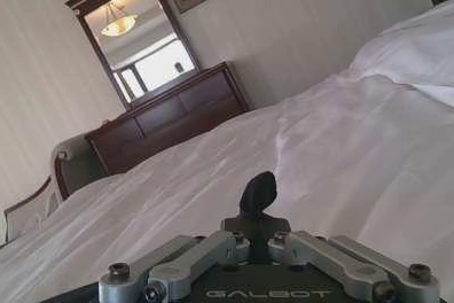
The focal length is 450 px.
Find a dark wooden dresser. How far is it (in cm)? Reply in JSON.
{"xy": [206, 99], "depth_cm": 306.7}
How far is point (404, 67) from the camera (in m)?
0.73
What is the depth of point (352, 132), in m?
0.59
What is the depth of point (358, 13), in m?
3.33
